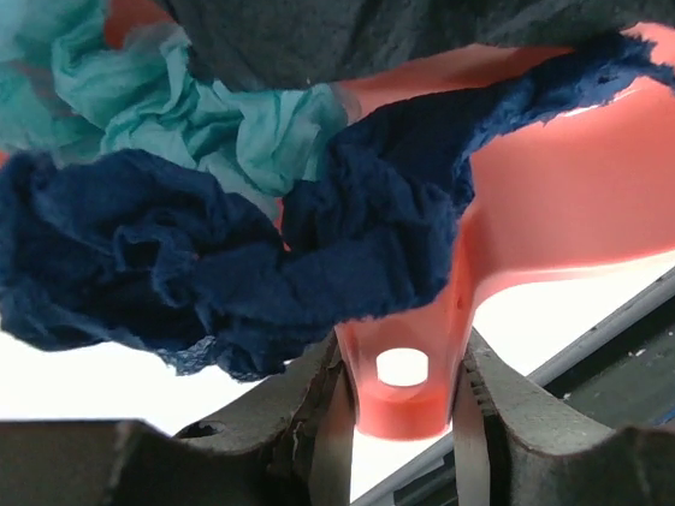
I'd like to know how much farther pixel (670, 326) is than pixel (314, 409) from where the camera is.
about 8.5 cm
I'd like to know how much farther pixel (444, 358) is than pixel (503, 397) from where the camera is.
about 3.3 cm
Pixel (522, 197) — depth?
about 12.3 cm
